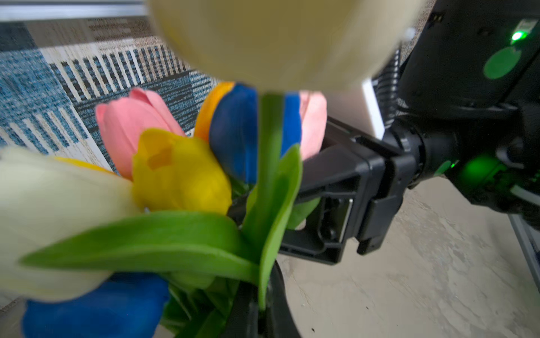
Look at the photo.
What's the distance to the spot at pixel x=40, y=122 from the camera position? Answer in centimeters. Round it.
About 31 cm.

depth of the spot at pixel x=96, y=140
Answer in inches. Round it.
About 15 in.

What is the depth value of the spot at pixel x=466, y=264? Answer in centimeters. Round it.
About 34 cm.

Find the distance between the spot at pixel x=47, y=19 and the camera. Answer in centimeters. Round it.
About 25 cm.

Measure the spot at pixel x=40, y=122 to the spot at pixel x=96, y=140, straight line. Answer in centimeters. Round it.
About 8 cm.

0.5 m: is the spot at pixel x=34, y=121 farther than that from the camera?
Nope.

